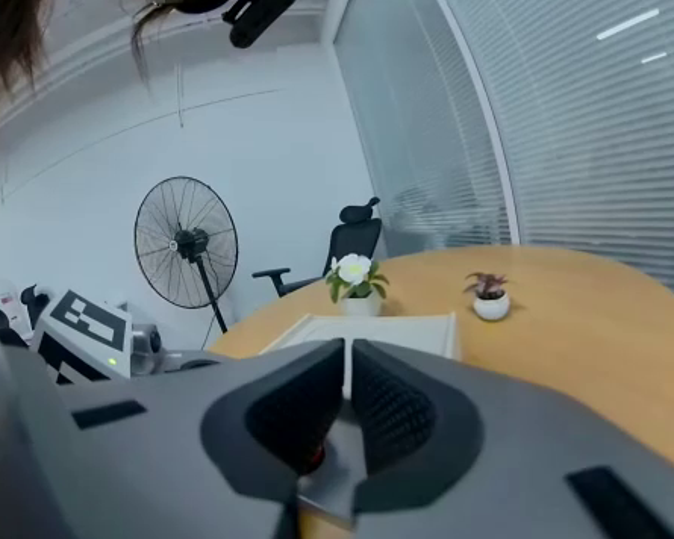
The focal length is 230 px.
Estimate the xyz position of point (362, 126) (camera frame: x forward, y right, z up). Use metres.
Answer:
(1.424, 0.174, 1.016)

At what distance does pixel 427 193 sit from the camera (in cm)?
104.5

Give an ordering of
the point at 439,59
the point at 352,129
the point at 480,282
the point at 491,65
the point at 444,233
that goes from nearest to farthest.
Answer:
the point at 480,282, the point at 491,65, the point at 439,59, the point at 444,233, the point at 352,129

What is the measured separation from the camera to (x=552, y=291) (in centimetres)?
35.2

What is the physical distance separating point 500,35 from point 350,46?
1224mm

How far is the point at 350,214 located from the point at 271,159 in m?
0.776

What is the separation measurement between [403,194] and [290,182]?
0.883 meters

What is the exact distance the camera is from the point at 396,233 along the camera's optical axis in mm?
1526

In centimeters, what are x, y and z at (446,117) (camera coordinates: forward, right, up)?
(73.6, 44.1, 60.7)

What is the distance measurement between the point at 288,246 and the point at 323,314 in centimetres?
122.8

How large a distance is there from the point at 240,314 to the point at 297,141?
143.3 cm

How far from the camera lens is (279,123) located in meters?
1.564

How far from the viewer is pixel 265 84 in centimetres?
149.5

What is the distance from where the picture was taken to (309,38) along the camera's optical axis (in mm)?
1463

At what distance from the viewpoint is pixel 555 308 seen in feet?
1.016

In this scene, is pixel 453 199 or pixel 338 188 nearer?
pixel 453 199

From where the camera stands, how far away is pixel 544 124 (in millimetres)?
402

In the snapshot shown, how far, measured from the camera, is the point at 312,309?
0.648 metres

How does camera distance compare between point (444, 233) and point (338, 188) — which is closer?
point (444, 233)

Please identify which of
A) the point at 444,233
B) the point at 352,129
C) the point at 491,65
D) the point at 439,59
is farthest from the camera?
the point at 352,129

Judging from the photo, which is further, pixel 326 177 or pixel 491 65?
pixel 326 177

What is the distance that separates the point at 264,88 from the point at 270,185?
856 mm

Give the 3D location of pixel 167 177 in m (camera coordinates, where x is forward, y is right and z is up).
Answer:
(1.525, -1.375, 0.674)
